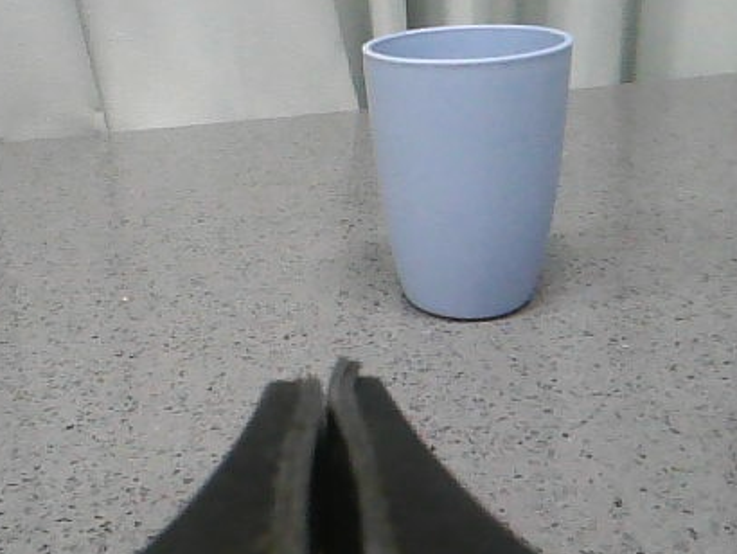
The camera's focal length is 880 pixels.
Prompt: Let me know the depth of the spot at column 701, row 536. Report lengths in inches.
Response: 9.3 inches

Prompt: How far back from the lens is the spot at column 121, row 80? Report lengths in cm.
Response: 65.3 centimeters

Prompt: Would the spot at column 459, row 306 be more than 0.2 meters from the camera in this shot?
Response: yes

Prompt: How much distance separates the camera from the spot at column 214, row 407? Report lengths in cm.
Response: 30.1 centimeters

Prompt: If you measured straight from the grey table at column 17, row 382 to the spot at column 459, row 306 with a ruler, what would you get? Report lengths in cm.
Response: 16.9 centimeters

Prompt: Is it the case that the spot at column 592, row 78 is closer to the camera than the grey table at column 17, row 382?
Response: no

